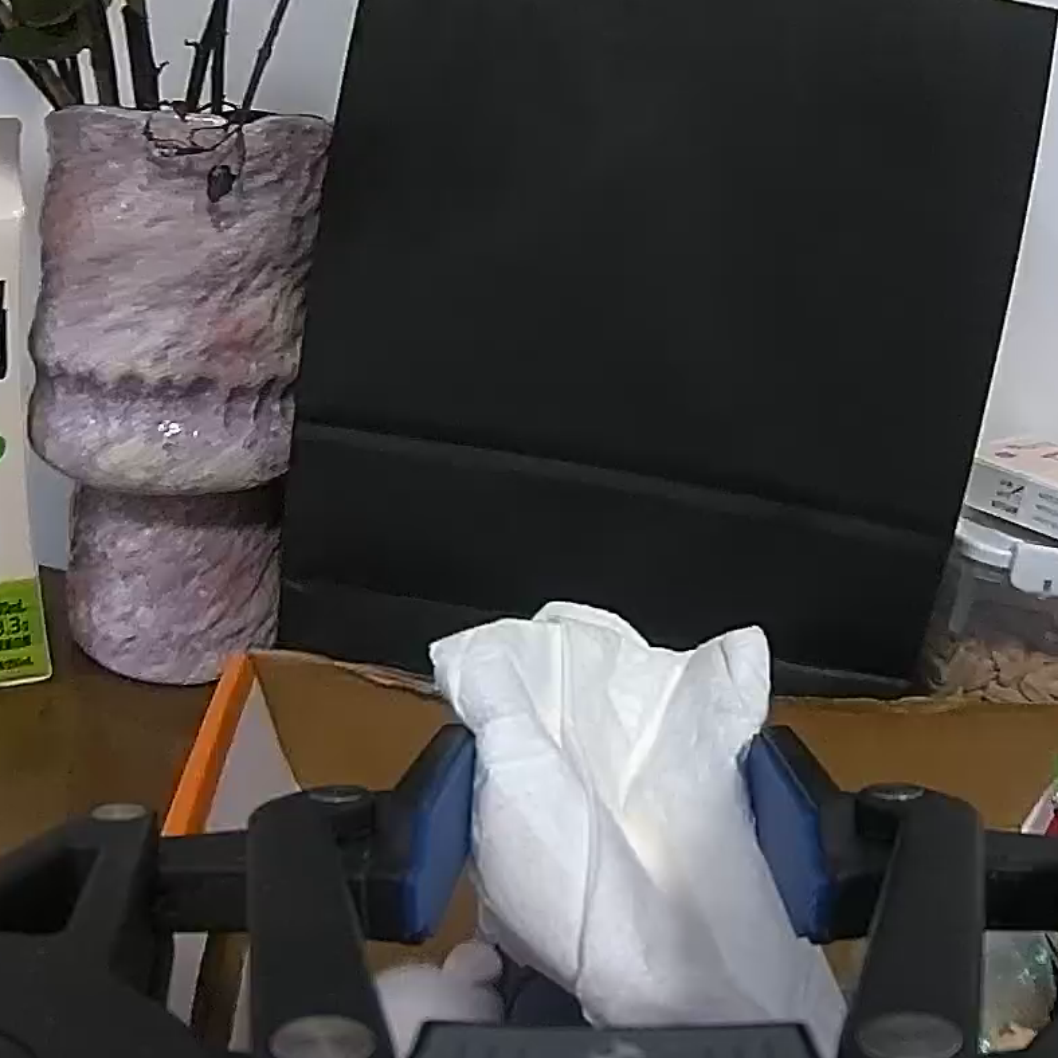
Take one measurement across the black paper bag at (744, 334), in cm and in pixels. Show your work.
True span ≈ 25.1 cm
Endpoints: (311, 269), (992, 372)
Span in pixels = √((992 - 311)² + (372 - 269)²) = 689 px
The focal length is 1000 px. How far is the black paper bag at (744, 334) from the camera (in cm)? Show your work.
Depth = focal length · true span / span in pixels = 1000 · 25.1 / 689 = 36.4 cm
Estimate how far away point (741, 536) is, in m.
0.37
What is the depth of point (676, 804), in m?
0.14
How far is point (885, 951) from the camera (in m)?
0.07
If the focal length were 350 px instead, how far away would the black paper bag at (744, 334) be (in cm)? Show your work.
Depth = focal length · true span / span in pixels = 350 · 25.1 / 689 = 12.8 cm
